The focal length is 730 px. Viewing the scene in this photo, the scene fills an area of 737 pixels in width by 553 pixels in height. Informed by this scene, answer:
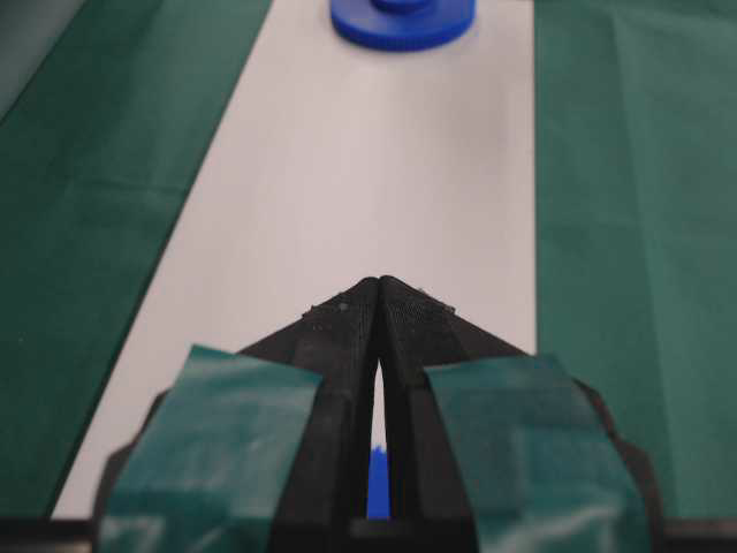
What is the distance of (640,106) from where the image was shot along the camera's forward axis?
1.509 ft

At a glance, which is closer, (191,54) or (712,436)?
(712,436)

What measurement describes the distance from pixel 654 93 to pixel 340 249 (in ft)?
0.791

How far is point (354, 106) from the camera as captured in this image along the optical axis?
0.461m

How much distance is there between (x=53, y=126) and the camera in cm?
46.4

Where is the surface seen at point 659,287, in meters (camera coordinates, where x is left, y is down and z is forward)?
(-0.150, 0.008, 0.361)

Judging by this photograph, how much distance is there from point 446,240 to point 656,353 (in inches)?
4.56

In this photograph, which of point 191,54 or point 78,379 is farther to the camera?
point 191,54

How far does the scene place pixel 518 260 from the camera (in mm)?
371

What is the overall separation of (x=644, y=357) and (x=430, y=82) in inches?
9.09

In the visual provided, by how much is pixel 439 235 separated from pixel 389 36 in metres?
0.161

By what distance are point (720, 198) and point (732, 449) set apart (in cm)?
15.8

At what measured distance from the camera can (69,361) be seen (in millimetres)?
346

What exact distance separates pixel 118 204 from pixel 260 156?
0.282 feet

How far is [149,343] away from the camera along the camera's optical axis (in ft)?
1.134

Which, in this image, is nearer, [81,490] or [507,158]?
[81,490]

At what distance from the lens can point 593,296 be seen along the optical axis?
35.8 centimetres

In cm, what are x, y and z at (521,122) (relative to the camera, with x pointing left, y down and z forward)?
(-10.1, -9.1, 44.9)

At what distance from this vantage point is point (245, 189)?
16.27 inches

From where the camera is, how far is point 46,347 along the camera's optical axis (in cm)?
35.2

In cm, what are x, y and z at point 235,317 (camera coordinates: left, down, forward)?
(5.8, 2.2, 35.3)
